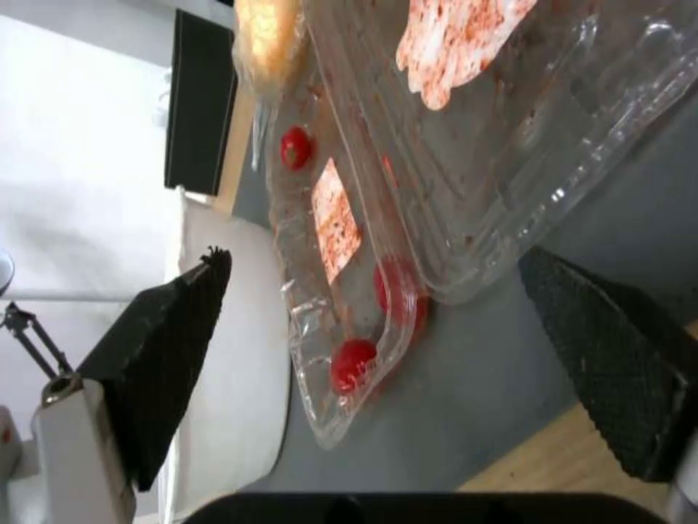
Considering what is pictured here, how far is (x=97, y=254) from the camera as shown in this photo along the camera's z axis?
84.2 centimetres

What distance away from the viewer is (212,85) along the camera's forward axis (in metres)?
0.605

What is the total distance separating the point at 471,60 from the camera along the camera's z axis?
0.127 m

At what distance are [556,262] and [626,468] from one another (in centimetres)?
4.3

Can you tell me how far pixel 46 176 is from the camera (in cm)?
70.1

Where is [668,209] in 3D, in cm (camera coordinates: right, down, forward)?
(8.1, -1.0, 8.9)

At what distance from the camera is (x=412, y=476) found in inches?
6.62

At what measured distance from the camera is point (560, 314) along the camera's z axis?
0.336ft

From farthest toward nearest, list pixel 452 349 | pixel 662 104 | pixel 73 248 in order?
pixel 73 248, pixel 452 349, pixel 662 104

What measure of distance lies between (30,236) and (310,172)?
2.720 feet

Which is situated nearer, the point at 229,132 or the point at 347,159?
the point at 347,159

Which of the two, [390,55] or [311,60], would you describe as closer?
[390,55]

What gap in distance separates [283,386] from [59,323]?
87.9cm

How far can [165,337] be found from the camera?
87 millimetres

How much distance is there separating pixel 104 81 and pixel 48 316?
1.619 ft

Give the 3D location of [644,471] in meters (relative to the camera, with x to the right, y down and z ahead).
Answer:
(0.063, 0.034, 0.075)

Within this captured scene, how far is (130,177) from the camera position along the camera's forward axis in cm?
75.6

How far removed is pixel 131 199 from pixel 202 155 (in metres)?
0.254

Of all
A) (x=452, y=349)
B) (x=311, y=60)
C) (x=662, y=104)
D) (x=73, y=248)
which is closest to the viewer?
(x=662, y=104)

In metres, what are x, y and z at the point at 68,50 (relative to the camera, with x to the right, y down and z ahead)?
(-0.480, -0.270, 0.597)

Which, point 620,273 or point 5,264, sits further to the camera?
point 5,264

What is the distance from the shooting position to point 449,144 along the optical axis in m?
0.156

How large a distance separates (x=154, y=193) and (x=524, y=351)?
2.797 feet
